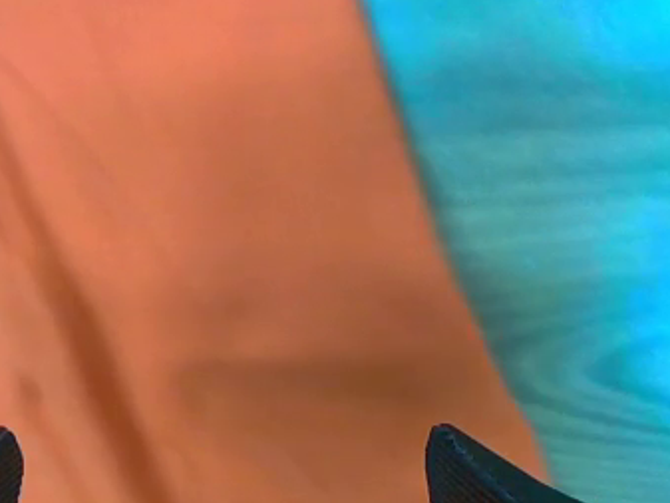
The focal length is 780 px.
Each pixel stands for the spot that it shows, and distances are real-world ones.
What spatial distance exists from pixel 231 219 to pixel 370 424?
0.194ft

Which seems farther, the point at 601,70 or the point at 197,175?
the point at 197,175

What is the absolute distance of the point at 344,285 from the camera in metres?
0.182

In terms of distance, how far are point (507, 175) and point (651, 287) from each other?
3.7 centimetres

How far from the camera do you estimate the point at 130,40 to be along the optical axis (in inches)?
7.05

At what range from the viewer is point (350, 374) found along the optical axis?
0.186 metres

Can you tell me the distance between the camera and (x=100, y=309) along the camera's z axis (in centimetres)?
19.6

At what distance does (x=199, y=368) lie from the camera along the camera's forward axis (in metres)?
0.194

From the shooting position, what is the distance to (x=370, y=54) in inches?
6.70

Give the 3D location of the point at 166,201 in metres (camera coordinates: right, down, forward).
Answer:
(-0.041, -0.012, 0.186)

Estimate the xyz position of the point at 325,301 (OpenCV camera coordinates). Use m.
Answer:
(-0.003, 0.012, 0.183)

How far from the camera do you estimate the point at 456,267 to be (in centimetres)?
17.6

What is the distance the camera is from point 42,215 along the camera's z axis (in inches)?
7.64

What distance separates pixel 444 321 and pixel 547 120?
47 millimetres

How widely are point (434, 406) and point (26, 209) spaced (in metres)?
0.113

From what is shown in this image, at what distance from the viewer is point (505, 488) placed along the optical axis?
0.111 m

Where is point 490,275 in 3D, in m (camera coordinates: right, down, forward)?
(0.033, 0.006, 0.175)

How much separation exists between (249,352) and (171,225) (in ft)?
0.119
